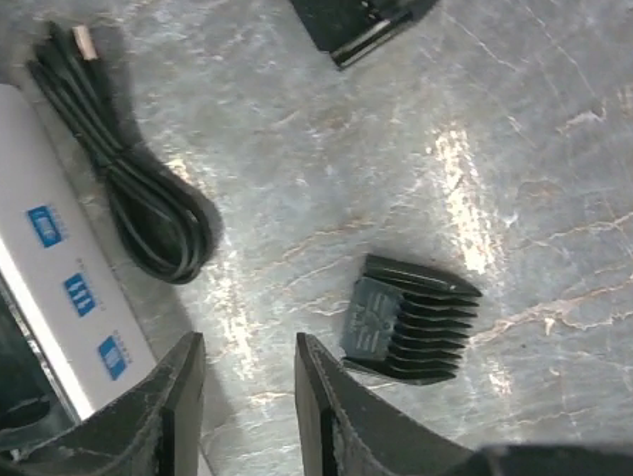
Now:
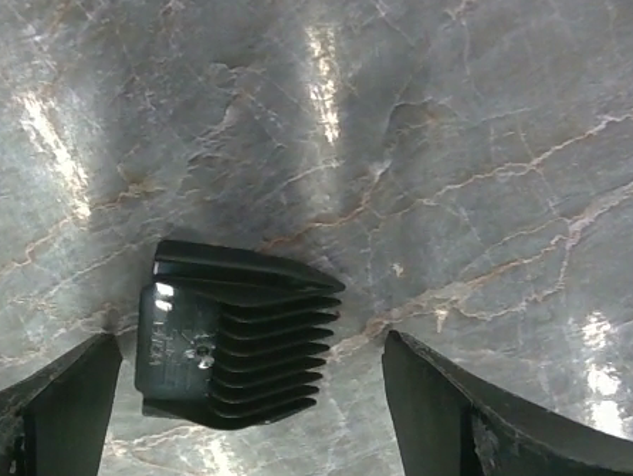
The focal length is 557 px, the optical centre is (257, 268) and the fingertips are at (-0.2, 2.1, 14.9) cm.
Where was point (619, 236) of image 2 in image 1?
out of view
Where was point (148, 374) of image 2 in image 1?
[349, 339]
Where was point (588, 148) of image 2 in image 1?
out of view
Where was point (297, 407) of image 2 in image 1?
[440, 376]
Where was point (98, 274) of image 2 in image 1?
[324, 274]
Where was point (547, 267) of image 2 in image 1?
[628, 295]
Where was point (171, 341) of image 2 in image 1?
[365, 319]
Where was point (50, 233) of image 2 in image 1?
[300, 246]
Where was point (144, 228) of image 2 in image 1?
[357, 246]
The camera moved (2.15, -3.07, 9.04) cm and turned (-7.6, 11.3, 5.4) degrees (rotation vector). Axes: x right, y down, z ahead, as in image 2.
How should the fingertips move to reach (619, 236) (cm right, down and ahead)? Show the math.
In image 1: out of view, so can't triangulate
Depth ≈ 14.3 cm
Right of the camera = (x − centre x) × depth ÷ focal length = (619 − 257) × 14.3 ÷ 557 = 9.3 cm
Down from the camera = (y − centre y) × depth ÷ focal length = (236 − 268) × 14.3 ÷ 557 = -0.8 cm
From the fingertips = (right, down, depth) − fingertips = (9.3, -0.8, 14.3) − (-0.2, 2.1, 14.9) = (9.5, -2.9, -0.6) cm
If I closed now, would that point be between the fingertips? no
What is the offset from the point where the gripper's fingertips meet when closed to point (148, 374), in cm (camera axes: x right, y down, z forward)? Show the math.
In image 1: (349, 339)
Lens distortion: small
Without the rotation = (349, 339) rotated by (7.6, -11.3, -5.4) degrees = (241, 261)
Disparity in y = 261 − 374 = -113 px
Pixels from centre = 261 − 268 = -7 px
Depth = (focal length × move down − pixels from centre × move ahead) ÷ disparity = (557 × (-3.07) − (-7) × 9.04) ÷ (-113) = (-1709.99 − (-63.28)) ÷ (-113) = -1646.71 ÷ (-113) = 14.6 cm
Right of the camera = (x − centre x) × depth ÷ focal length = (148 − 257) × 14.6 ÷ 557 = -2.9 cm
Down from the camera = (y − centre y) × depth ÷ focal length = (374 − 268) × 14.6 ÷ 557 = 2.8 cm
From the fingertips = (right, down, depth) − fingertips = (-2.9, 2.8, 14.6) − (-0.2, 2.1, 14.9) = (-2.7, 0.7, -0.3) cm
If I closed now, would that point be between the fingertips? maybe
